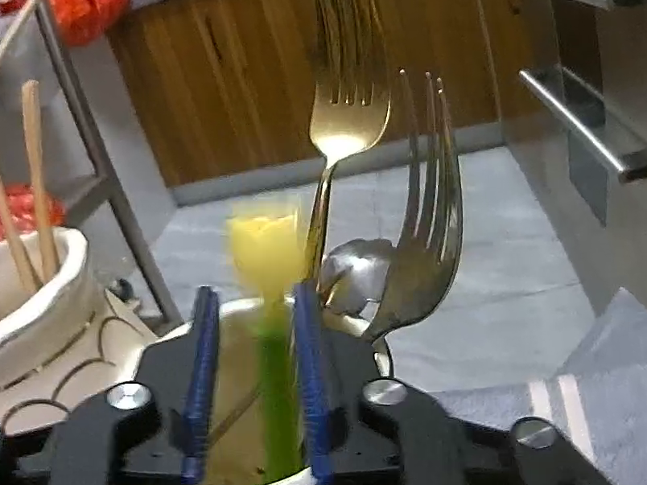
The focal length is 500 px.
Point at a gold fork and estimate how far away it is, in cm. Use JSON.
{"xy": [354, 88], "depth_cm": 14.7}
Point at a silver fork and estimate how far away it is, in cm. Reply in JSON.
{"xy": [426, 263], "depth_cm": 11.6}
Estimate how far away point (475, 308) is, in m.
0.921
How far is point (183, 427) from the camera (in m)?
0.077
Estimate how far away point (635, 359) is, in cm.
19.0
